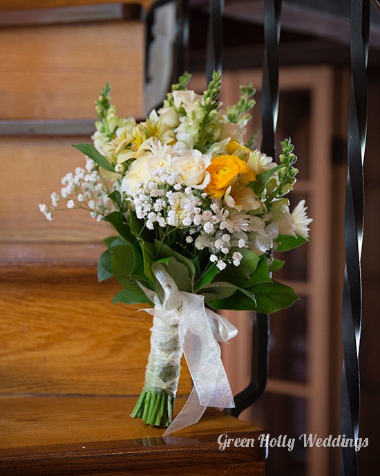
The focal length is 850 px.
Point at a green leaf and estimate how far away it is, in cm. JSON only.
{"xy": [261, 299], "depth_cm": 104.6}
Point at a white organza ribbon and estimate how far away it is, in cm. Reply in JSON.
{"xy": [195, 347], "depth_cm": 101.5}
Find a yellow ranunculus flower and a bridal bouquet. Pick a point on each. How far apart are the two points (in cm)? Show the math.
Yellow ranunculus flower: pixel (227, 174), depth ≈ 95.7 cm
Bridal bouquet: pixel (188, 230), depth ≈ 100.0 cm
Gap across the image ≈ 7.6 cm
Depth gap = 100.0 - 95.7 = 4.3 cm
Total distance = sqrt(gap across the image^2 + depth gap^2) = sqrt(7.6^2 + 4.3^2) = 8.7 cm
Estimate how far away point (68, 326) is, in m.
1.191
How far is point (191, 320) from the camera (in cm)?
101.0
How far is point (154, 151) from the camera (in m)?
0.990
